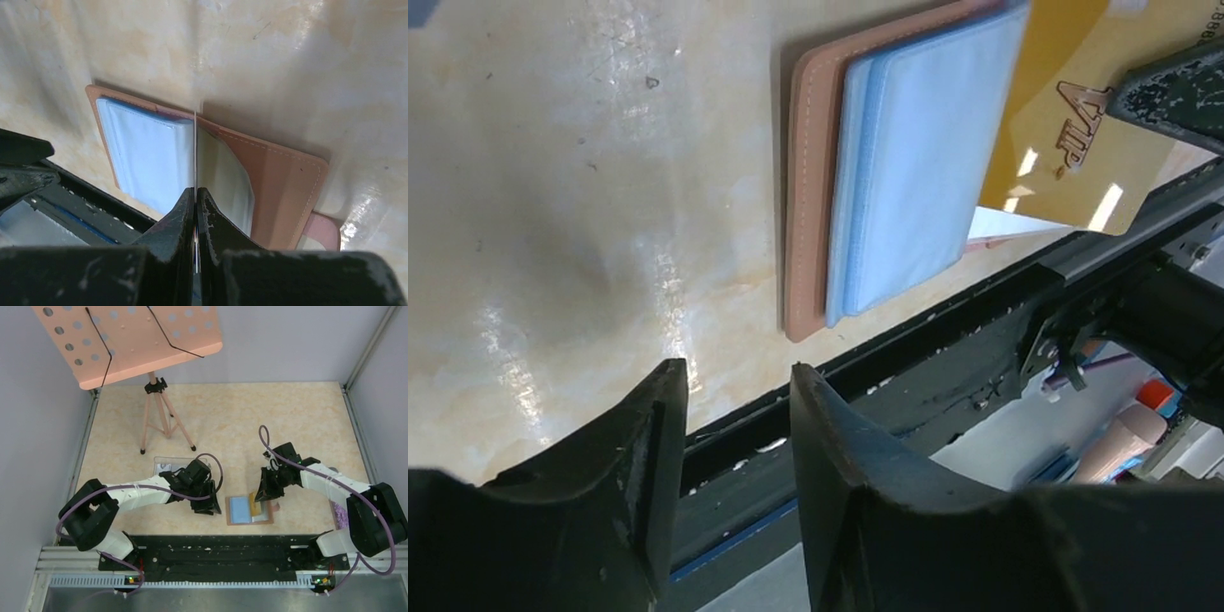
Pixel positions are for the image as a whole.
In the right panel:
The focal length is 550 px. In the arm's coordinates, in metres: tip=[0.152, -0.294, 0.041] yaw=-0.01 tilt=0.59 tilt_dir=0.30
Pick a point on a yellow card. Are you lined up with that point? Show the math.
Yellow card: at (1084, 121)
Where the gripper would land: (679, 313)
Offset right in the image ≈ 0.131 m
Offset up in the image ≈ 0.045 m
Image right, in the arm's axes = (cos(yaw), sin(yaw)) = (cos(-0.01), sin(-0.01)) = (1.000, -0.010)
Image up, in the arm's axes = (-sin(yaw), cos(yaw)) = (0.010, 1.000)
Move = offset right × image right + offset up × image up = 0.131 × (1.000, -0.010) + 0.045 × (0.010, 1.000) = (0.131, 0.044) m
New position = tip + move = (0.152, -0.294) + (0.131, 0.044) = (0.283, -0.250) m
Length of the move = √(0.131² + 0.044²) = 0.138 m
Lined up (within 0.02 m)? 0.138 ≥ 0.02, so no
